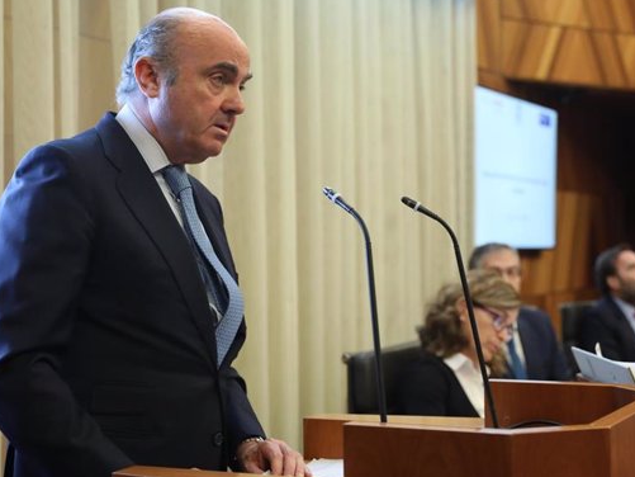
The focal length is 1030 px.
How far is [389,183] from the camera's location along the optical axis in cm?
506

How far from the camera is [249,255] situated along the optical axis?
13.5 feet

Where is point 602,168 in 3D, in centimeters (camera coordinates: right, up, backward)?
(236, 58, -848)

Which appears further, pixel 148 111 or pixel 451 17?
pixel 451 17

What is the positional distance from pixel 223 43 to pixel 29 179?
1.46ft

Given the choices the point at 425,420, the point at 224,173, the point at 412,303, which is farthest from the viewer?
the point at 412,303

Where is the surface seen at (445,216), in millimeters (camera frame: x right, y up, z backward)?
(683, 118, -5496)

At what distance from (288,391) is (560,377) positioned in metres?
1.14

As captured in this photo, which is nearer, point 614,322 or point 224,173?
point 224,173

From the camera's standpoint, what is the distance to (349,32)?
4738 millimetres

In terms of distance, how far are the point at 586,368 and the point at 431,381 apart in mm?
1270

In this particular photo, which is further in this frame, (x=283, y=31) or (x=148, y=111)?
(x=283, y=31)

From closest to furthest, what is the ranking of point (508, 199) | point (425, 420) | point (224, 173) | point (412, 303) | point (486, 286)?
1. point (425, 420)
2. point (486, 286)
3. point (224, 173)
4. point (412, 303)
5. point (508, 199)

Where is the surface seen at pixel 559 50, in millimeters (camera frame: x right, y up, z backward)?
(1554, 1209, -6578)

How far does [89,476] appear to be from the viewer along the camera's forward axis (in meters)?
1.55

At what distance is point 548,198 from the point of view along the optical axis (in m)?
6.95

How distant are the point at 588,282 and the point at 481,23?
2.69m

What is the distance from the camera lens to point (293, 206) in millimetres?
4328

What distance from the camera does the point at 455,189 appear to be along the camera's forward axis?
5652 millimetres

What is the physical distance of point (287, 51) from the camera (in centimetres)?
428

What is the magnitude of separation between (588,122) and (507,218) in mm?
2259

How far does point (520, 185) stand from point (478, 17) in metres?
1.12

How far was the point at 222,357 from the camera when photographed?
188 cm
